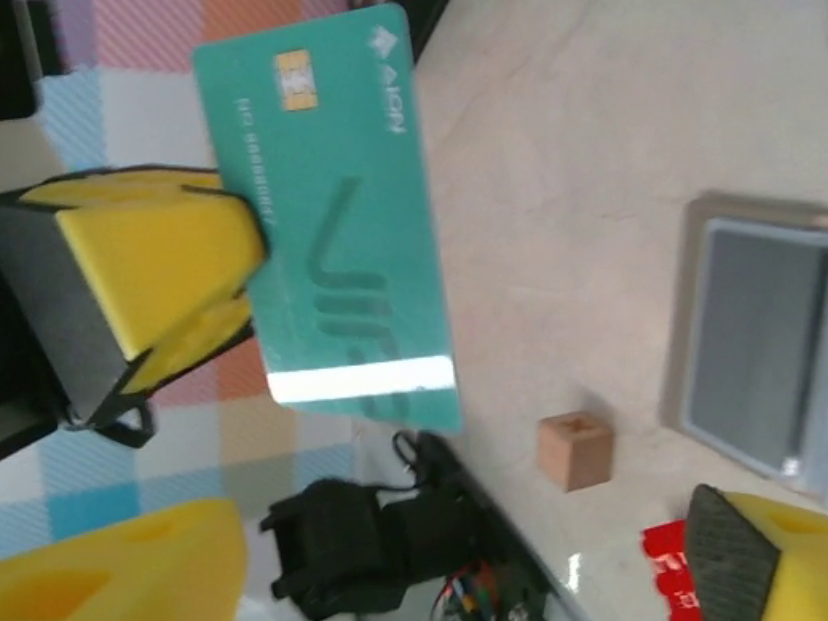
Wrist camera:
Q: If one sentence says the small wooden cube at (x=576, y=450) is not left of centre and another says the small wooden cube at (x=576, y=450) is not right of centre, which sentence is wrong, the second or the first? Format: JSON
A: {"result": "the second"}
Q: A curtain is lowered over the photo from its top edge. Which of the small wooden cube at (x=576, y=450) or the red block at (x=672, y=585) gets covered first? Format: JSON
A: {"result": "the small wooden cube"}
